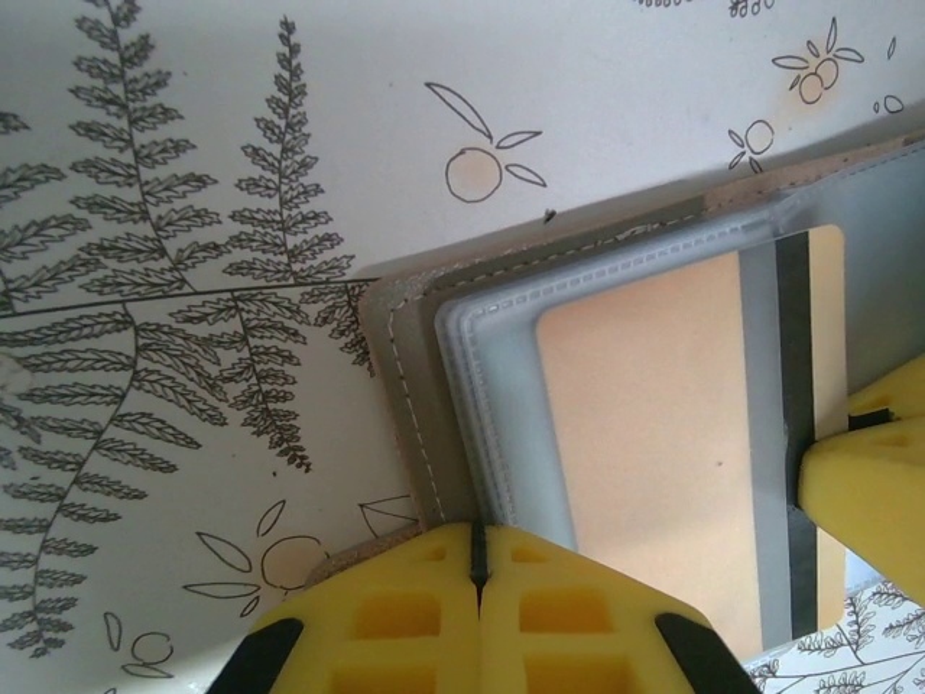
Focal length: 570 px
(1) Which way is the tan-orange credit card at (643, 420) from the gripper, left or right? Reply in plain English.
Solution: Relative to my fingers, the tan-orange credit card at (643, 420) is on my right.
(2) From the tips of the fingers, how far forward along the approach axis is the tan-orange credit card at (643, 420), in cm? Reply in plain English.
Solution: The tan-orange credit card at (643, 420) lies ahead of the gripper tips, along the gripper axis, by 1.0 cm.
